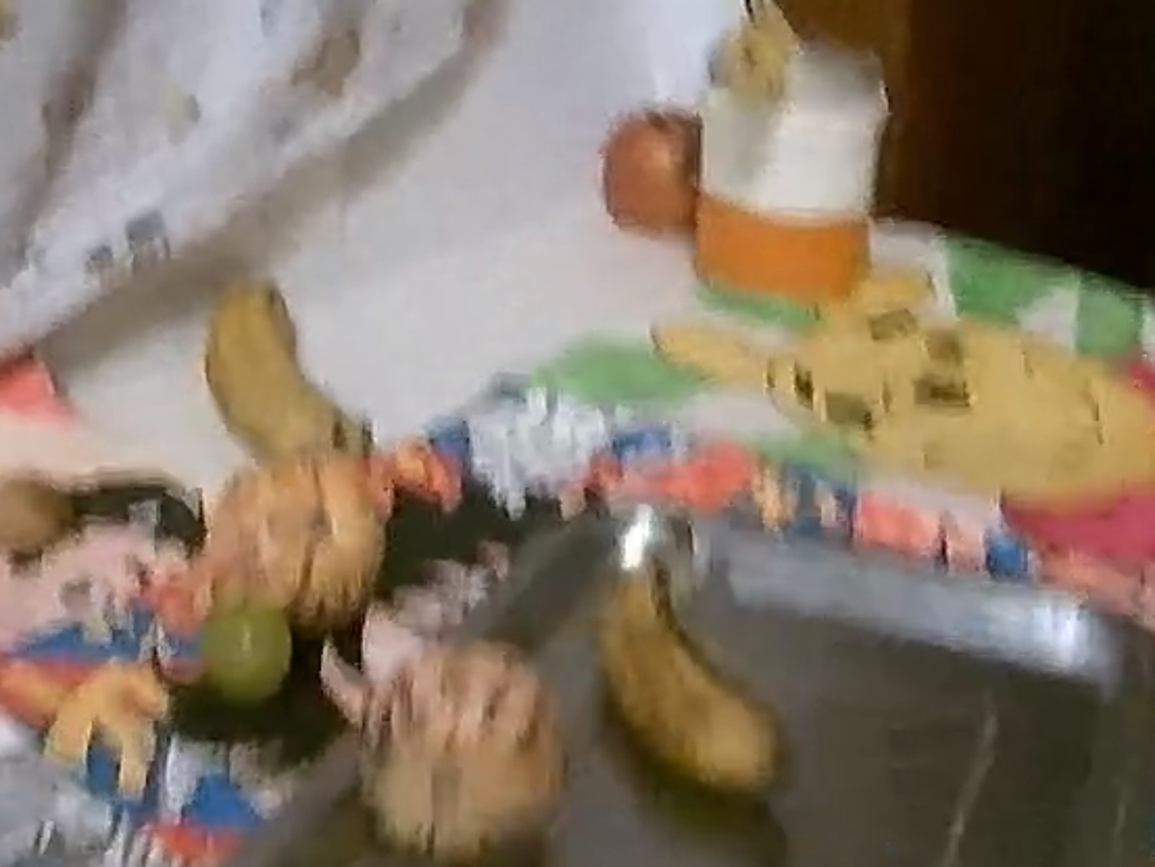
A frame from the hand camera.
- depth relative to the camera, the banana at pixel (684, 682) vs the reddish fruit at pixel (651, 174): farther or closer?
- Closer
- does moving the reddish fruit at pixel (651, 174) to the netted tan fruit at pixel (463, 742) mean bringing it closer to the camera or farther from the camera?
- Closer
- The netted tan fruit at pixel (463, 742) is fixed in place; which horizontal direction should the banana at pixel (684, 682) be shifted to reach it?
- Left
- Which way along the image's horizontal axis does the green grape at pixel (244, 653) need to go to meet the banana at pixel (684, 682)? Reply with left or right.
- Right
